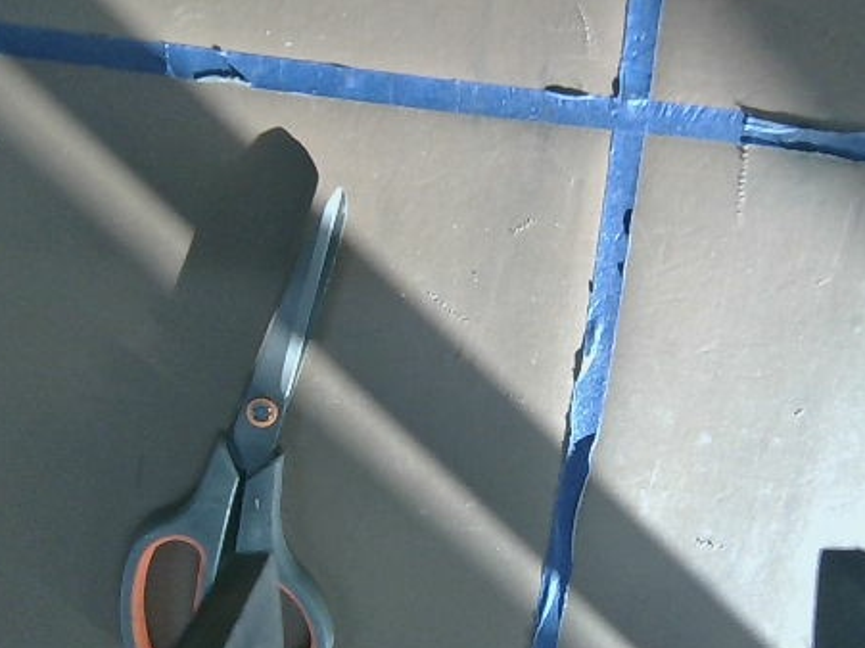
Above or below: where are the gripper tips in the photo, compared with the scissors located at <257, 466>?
below
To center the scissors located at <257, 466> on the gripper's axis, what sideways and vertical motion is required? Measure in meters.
left: 0.091 meters, down: 0.032 meters
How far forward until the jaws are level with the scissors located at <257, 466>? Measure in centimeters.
roughly 14.0 centimeters
